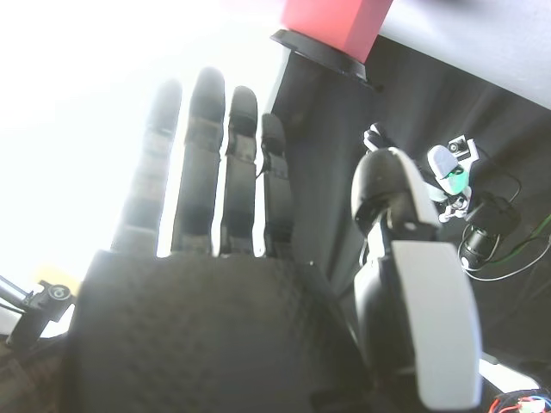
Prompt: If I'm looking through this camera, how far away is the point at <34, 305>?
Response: 11 in.

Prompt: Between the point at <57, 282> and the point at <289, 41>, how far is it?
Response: 15 in.

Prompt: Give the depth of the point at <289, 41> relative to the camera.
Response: 14 in.

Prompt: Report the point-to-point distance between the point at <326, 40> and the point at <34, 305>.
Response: 17 in.

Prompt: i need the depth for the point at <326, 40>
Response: 14 in.

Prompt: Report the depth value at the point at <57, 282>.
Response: 11 in.

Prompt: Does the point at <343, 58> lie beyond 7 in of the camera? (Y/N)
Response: Y.

